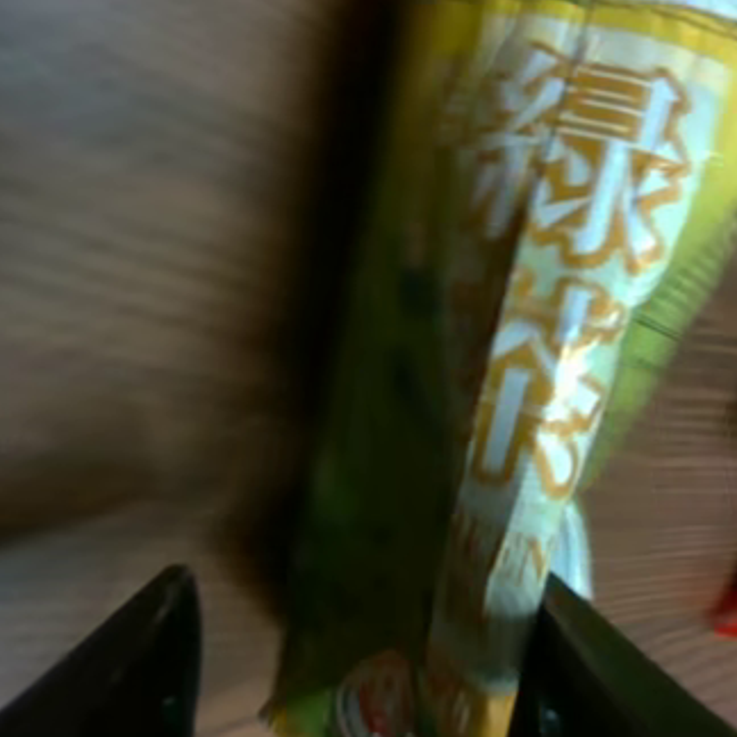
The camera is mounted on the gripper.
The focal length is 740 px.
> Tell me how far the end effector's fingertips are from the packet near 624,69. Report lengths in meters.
0.072
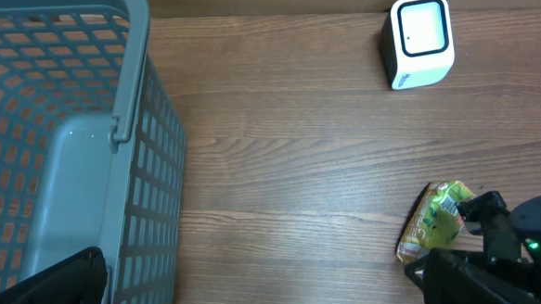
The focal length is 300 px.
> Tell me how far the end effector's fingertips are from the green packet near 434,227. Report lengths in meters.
0.416
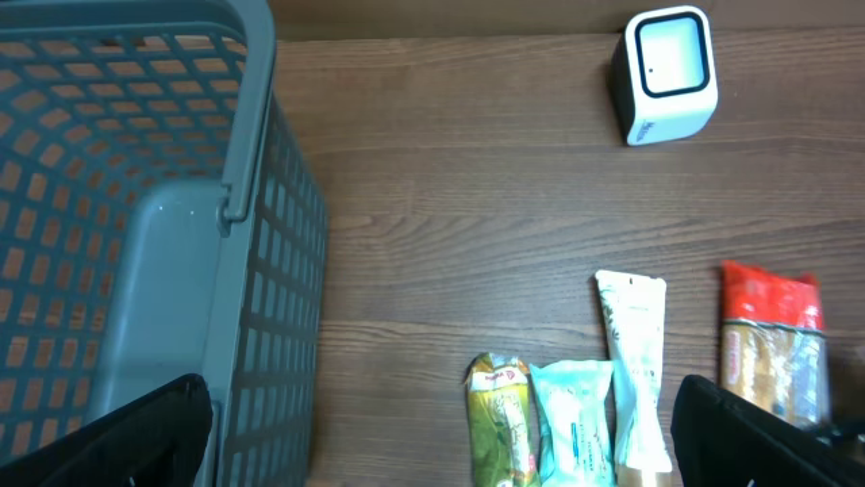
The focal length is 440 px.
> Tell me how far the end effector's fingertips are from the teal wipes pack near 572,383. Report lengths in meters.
0.374
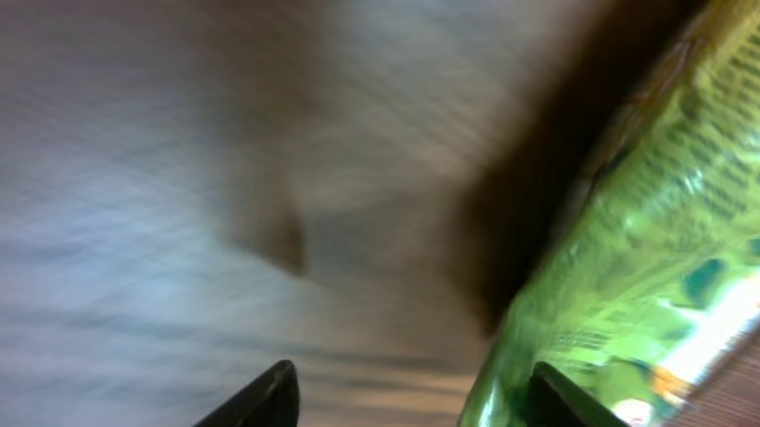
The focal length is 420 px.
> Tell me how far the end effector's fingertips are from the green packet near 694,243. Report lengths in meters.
0.076
